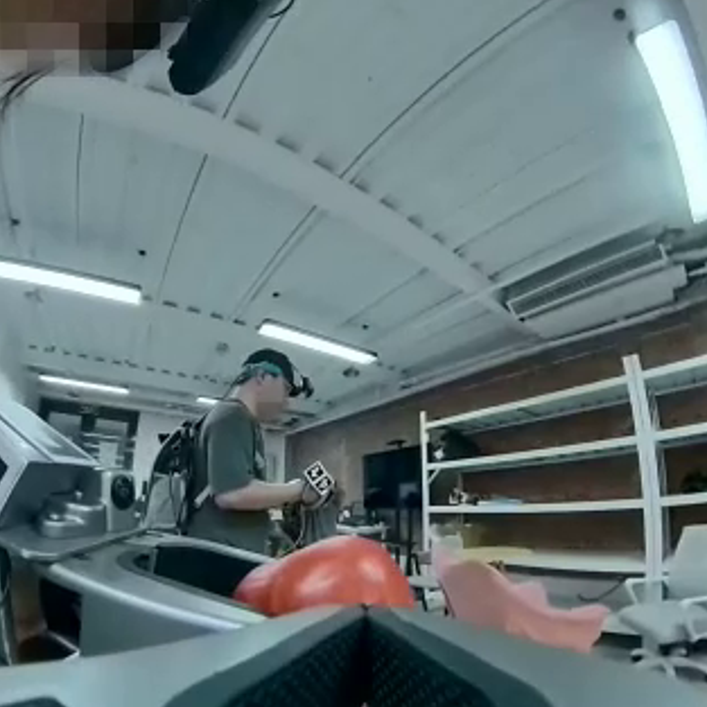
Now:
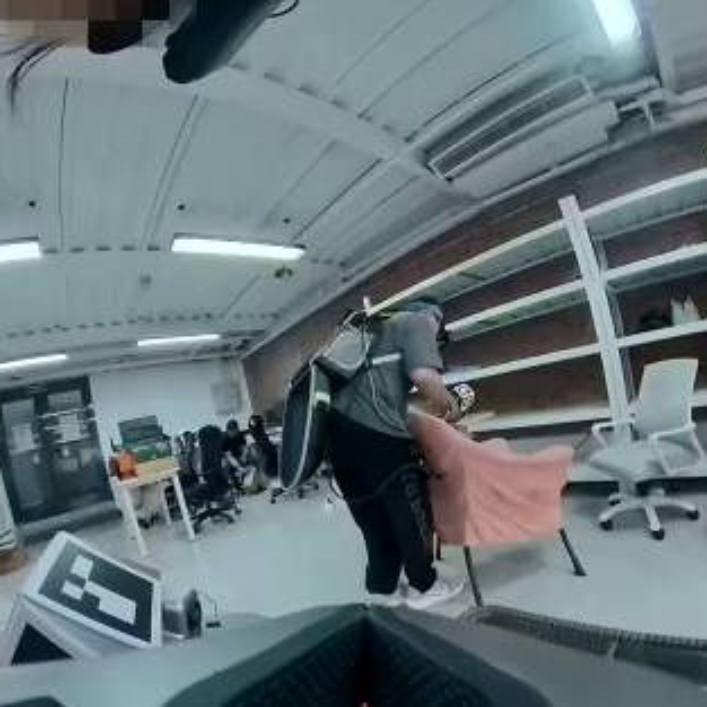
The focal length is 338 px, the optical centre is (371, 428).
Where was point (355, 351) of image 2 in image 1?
moved
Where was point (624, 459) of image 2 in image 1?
[652, 619]
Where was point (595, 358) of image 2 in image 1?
[637, 512]
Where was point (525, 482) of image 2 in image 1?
[558, 635]
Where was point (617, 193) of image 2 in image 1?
[678, 355]
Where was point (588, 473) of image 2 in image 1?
[615, 625]
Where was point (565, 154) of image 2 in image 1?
[633, 309]
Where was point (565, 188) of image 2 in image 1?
[629, 342]
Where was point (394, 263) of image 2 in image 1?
[454, 382]
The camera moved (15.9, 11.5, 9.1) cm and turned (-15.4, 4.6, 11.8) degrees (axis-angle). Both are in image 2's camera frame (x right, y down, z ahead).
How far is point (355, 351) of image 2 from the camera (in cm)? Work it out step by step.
Match in image 1: it moved, so can't triangulate
Depth by eye ≈ 112.0 cm
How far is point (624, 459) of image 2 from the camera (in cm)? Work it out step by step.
Match in image 1: (652, 619)
Lens distortion: too large to triangulate
Depth by eye ≈ 135.5 cm
